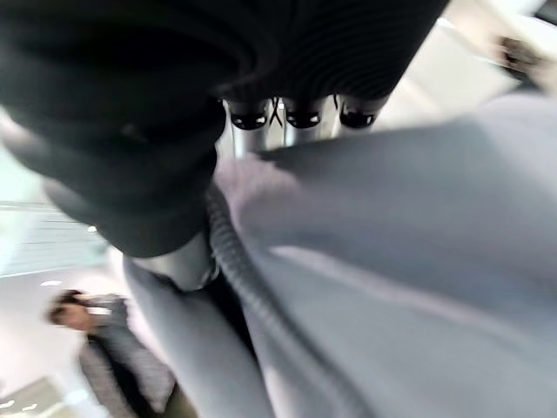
How much more depth does point (309, 134) have than point (381, 54)? -> 6cm
What's the straight distance from point (347, 289) over to point (367, 363)? -> 2cm
For this image, is the camera closer to point (356, 23) or not, when compared with point (532, 367)? (yes/no) -> yes
Give me the range from the camera to point (347, 289). -> 9cm
how far away is point (508, 279) from the camera in this shot -> 10cm
